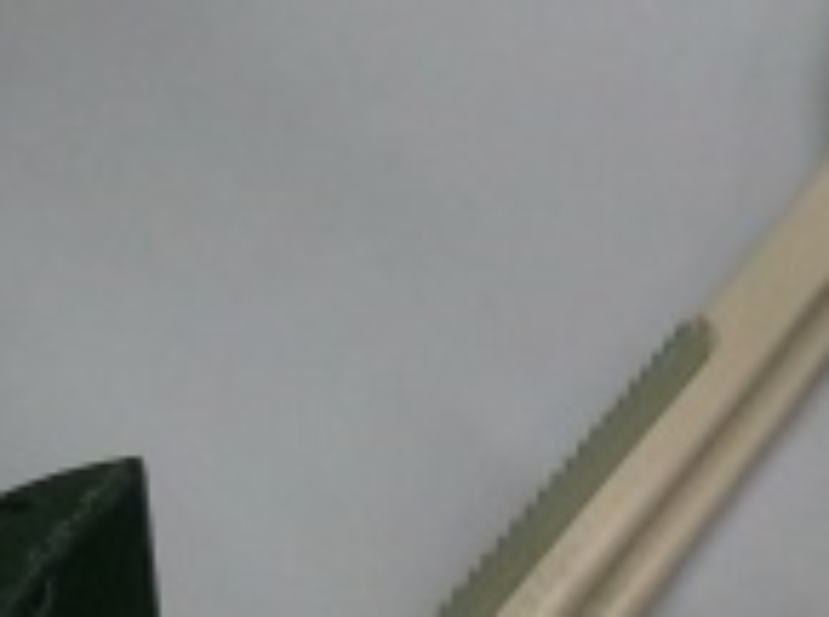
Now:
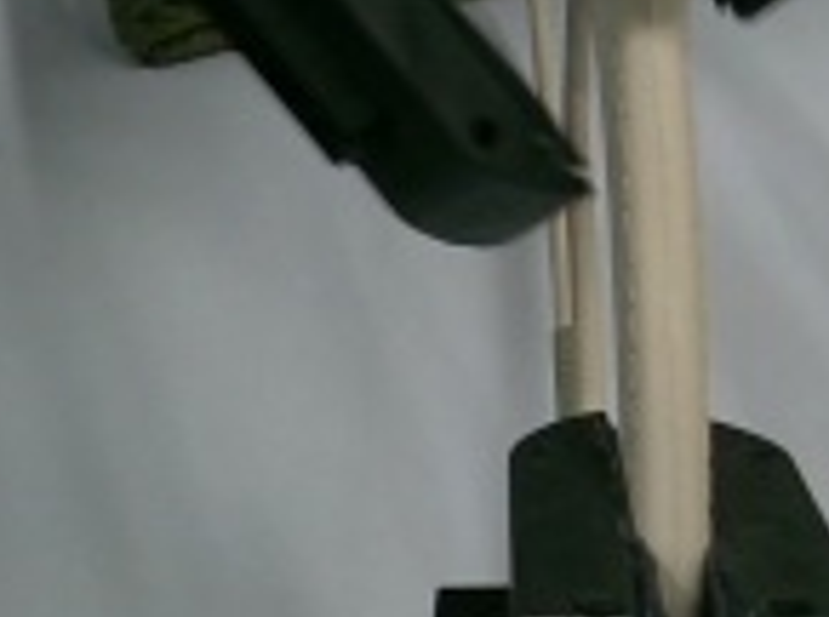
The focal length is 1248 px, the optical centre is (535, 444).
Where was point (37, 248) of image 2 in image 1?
out of view
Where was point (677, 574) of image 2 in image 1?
moved
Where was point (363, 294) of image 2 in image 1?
out of view
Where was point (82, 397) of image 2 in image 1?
out of view
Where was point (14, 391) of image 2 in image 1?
out of view
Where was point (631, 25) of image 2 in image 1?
moved
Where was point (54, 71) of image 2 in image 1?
out of view
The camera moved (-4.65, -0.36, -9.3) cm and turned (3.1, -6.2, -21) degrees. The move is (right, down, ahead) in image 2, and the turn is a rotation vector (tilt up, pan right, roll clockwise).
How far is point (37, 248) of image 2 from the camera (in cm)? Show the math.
Match in image 1: out of view, so can't triangulate
Depth by eye: about 29.3 cm
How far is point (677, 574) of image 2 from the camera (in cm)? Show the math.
Match in image 1: it moved, so can't triangulate
Depth by eye: about 8.7 cm
